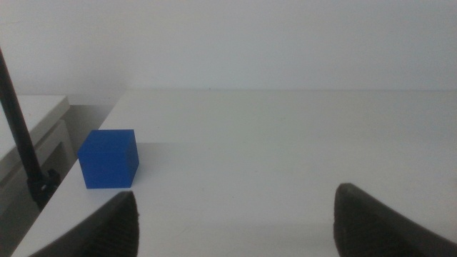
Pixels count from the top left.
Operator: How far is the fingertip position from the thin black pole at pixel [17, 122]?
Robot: about 42.9 centimeters
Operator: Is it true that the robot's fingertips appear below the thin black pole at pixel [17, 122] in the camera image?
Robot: yes
